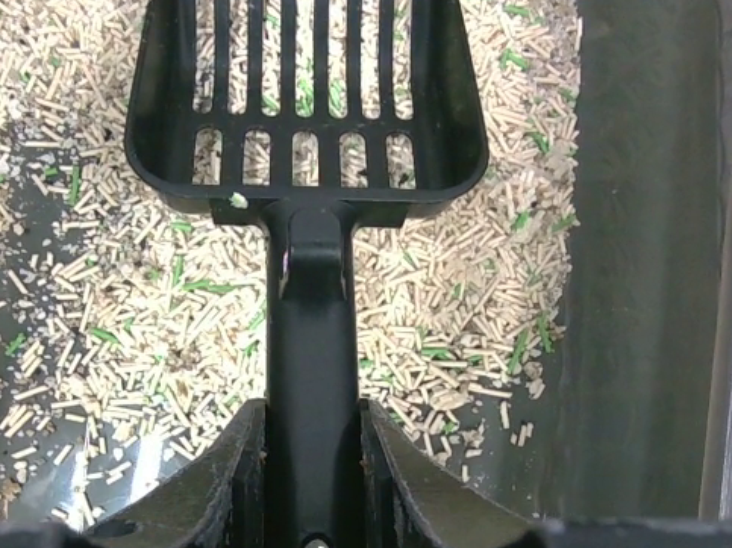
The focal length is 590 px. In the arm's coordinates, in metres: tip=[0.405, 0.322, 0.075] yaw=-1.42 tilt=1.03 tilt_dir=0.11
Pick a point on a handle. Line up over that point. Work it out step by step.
Handle: at (312, 476)
Where the gripper would land: (312, 417)
Offset right in the image ≈ -0.001 m
Offset up in the image ≈ -0.013 m
Image right, in the arm's axes = (cos(yaw), sin(yaw)) = (cos(-1.42), sin(-1.42)) = (0.150, -0.989)
Image up, in the arm's axes = (-sin(yaw), cos(yaw)) = (0.989, 0.150)
Move = offset right * image right + offset up * image up = -0.001 * (0.150, -0.989) + (-0.013) * (0.989, 0.150) = (-0.013, -0.001) m
New position = tip + move = (0.405, 0.322) + (-0.013, -0.001) = (0.392, 0.321) m
Length of the move = sqrt((-0.013)^2 + (-0.001)^2) = 0.013 m
Lined up before the move (within 0.02 m)? 0.013 < 0.02, so yes
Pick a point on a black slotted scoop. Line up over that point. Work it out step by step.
Black slotted scoop: at (309, 221)
Where the gripper would land: (312, 417)
Offset right in the image ≈ 0.000 m
Offset up in the image ≈ 0.051 m
Image right, in the arm's axes = (cos(yaw), sin(yaw)) = (cos(-1.42), sin(-1.42)) = (0.150, -0.989)
Image up, in the arm's axes = (-sin(yaw), cos(yaw)) = (0.989, 0.150)
Move = offset right * image right + offset up * image up = 0.000 * (0.150, -0.989) + 0.051 * (0.989, 0.150) = (0.050, 0.008) m
New position = tip + move = (0.405, 0.322) + (0.050, 0.008) = (0.455, 0.330) m
Length of the move = sqrt(0.050^2 + 0.008^2) = 0.051 m
Lined up before the move (within 0.02 m)? 0.051 >= 0.02, so no
